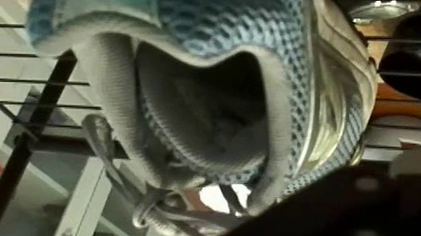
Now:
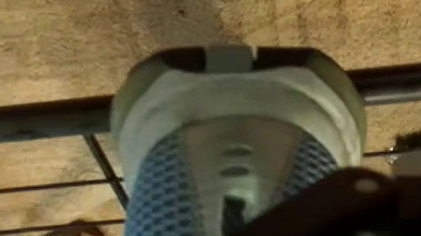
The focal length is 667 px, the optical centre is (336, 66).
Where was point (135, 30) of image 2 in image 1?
out of view
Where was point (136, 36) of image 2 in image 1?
out of view
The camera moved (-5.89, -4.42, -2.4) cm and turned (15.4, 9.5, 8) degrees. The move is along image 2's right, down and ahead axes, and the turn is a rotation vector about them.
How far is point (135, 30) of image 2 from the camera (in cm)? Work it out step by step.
Match in image 1: out of view, so can't triangulate
Depth ≈ 40.6 cm
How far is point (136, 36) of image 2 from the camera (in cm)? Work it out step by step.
Match in image 1: out of view, so can't triangulate
Depth ≈ 41.0 cm
